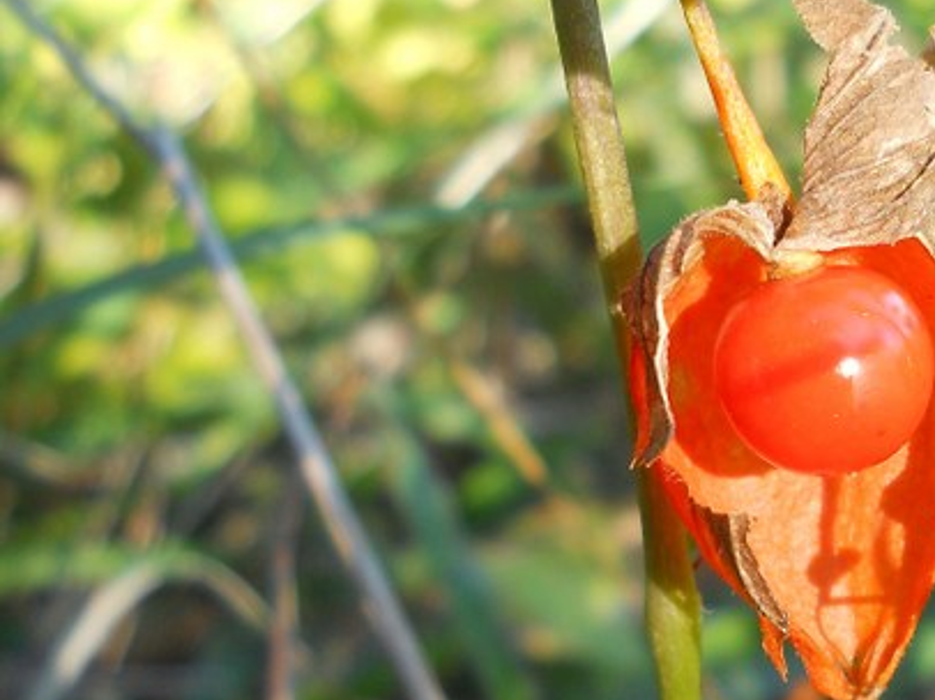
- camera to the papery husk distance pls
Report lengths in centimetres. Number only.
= 20.8
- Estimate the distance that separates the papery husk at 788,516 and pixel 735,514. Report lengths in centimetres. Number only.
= 0.5
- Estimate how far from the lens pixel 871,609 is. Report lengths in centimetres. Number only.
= 20.6
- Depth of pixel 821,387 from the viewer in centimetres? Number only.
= 19.1
